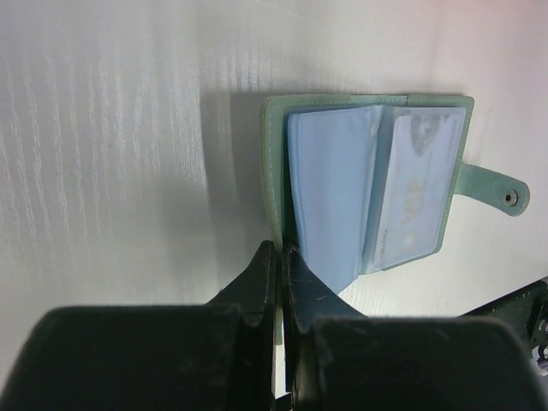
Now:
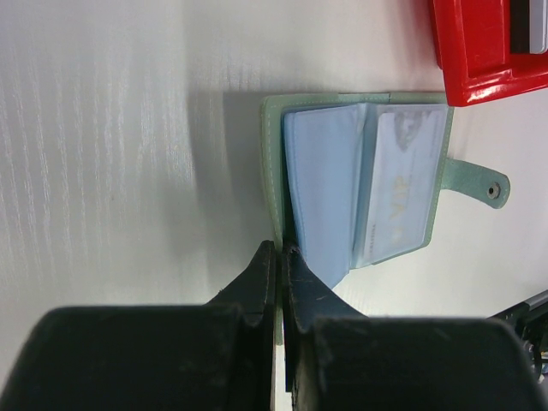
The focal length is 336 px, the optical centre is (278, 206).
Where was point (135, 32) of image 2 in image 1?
out of view
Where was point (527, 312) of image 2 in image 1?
[545, 291]
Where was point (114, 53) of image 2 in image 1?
out of view
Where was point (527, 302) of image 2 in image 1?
[543, 280]
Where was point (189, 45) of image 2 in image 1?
out of view
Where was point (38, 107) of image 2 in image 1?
[22, 34]
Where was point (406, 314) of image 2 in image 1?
on the gripper
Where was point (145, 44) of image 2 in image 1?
out of view
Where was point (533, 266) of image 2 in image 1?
out of view
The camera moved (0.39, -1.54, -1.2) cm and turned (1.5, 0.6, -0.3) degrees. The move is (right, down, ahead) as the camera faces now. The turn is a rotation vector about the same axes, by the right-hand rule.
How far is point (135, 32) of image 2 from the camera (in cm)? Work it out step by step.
In image 1: out of view, so can't triangulate
Depth by eye ≈ 11.7 cm
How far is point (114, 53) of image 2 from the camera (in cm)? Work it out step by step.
In image 1: out of view, so can't triangulate
Depth by eye ≈ 11.6 cm
